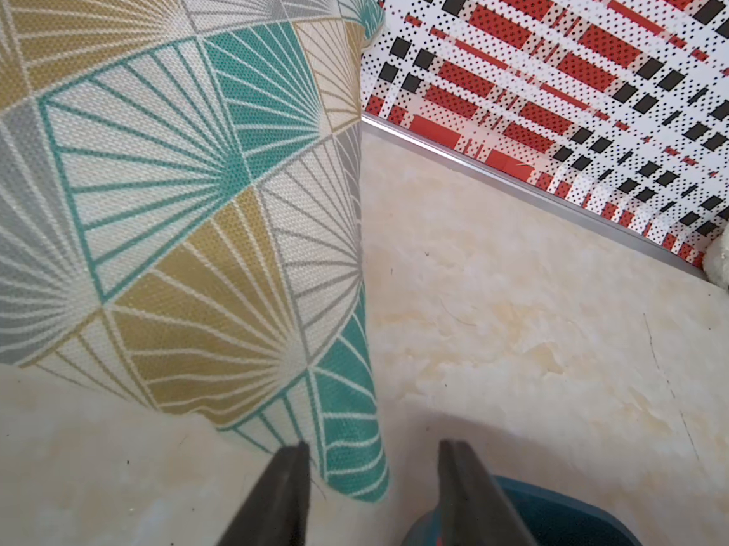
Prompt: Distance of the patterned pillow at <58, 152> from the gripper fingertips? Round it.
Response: 0.15 metres from the fingertips.

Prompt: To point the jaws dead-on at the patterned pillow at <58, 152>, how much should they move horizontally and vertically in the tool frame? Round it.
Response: Move the gripper 0.11 metres to the left and 0.04 metres up.

